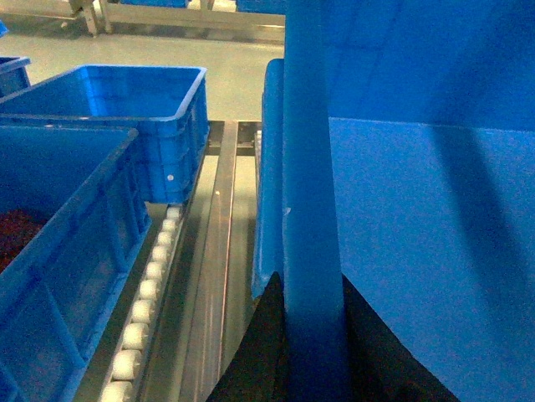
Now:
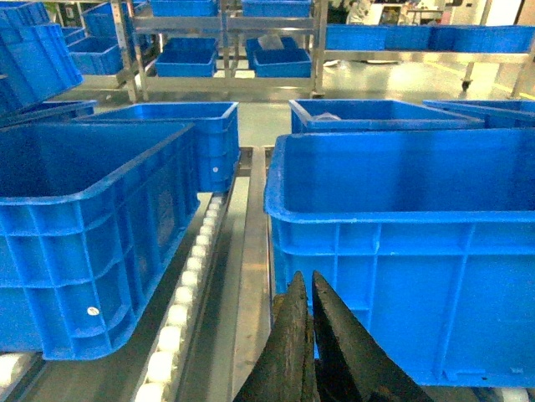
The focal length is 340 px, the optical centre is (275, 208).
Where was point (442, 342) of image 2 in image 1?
out of view
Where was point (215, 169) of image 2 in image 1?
[170, 177]
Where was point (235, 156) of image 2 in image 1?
[201, 140]
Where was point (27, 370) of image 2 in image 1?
out of view
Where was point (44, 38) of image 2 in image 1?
out of view
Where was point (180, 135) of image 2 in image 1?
[114, 158]
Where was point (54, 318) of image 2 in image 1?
out of view
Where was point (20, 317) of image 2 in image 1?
out of view
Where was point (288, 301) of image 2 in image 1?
on the gripper
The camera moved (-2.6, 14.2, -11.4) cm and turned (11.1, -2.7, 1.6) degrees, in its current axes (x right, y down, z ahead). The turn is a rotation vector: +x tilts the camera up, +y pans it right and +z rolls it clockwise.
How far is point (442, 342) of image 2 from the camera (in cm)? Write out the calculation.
Same point in image 1: out of view, so can't triangulate
Depth ≈ 26.5 cm
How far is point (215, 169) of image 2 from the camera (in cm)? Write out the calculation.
Same point in image 1: (170, 177)
Lens distortion: small
With the camera's turn undone = (170, 177) rotated by (-11.1, 2.7, -1.6) degrees = (187, 246)
Disparity in y = 246 - 169 = 77 px
Pixels from centre = 246 - 208 = 38 px
Depth = (focal length × move down - pixels from centre × move ahead) / disparity = (340 × 14.2 - 38 × (-11.4)) / 77 = (4828 - (-433.2)) / 77 = 5261.2 / 77 = 68.3 cm
